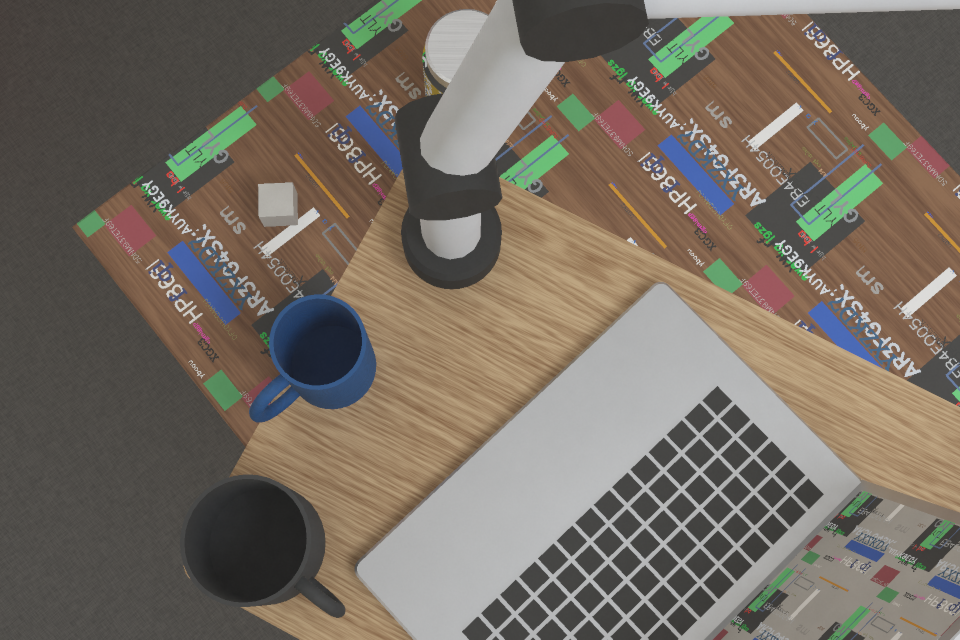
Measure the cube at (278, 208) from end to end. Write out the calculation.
Physical span ≈ 3.2 cm
Opposite edges: (277, 183), (279, 225)
Apparent span = √((279 − 277)² + (225 − 183)²) = 42 px
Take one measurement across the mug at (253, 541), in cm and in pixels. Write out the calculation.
Physical span ≈ 10.1 cm
Opposite edges: (181, 534), (324, 549)
Apparent span = √((324 − 181)² + (549 − 534)²) = 144 px
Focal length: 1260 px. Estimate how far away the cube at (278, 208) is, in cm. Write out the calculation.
Depth = focal length × physical span / apparent span = 1260 × 3.2 / 42 = 96.0 cm
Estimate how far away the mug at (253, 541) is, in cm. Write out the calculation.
Depth = focal length × physical span / apparent span = 1260 × 10.1 / 144 = 88.4 cm
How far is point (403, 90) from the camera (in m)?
1.01
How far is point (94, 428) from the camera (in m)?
1.73
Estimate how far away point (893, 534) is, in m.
0.85
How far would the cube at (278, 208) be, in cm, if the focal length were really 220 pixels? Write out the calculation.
Depth = focal length × physical span / apparent span = 220 × 3.2 / 42 = 16.8 cm
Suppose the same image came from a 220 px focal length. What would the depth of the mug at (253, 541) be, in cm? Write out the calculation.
Depth = focal length × physical span / apparent span = 220 × 10.1 / 144 = 15.4 cm
